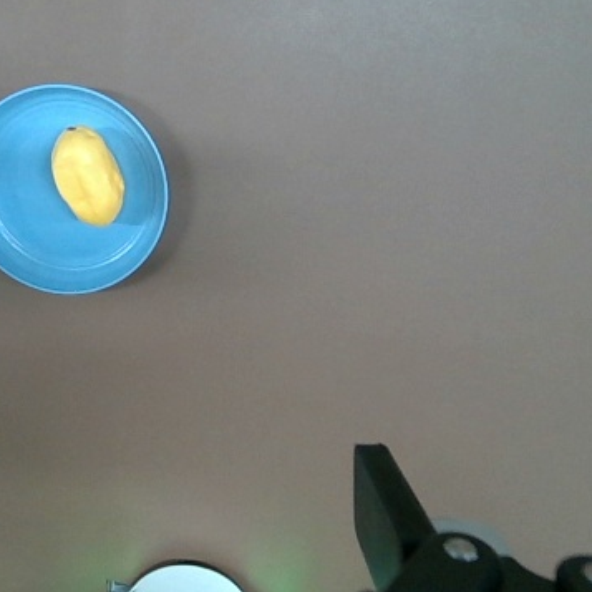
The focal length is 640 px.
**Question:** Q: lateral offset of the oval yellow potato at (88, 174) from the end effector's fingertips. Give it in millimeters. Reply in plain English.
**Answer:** Just about 86 mm to the left.

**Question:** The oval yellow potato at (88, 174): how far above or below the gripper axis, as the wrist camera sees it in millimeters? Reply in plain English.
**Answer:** I'd say 56 mm up.

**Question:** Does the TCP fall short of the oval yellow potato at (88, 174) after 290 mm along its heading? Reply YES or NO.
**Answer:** YES

